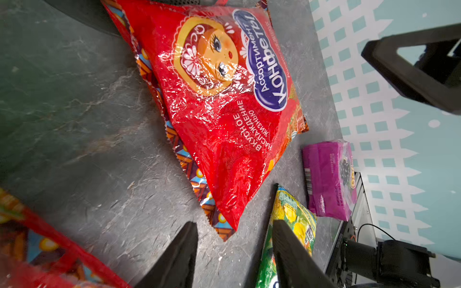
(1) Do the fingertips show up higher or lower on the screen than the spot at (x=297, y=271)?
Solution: higher
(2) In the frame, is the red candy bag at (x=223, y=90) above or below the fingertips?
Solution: above
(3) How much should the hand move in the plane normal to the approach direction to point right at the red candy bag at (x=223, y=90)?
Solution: left by 1.0cm / up by 5.4cm
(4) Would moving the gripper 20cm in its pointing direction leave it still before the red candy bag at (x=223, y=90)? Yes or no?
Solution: no
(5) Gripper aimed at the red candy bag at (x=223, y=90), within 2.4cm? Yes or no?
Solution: no
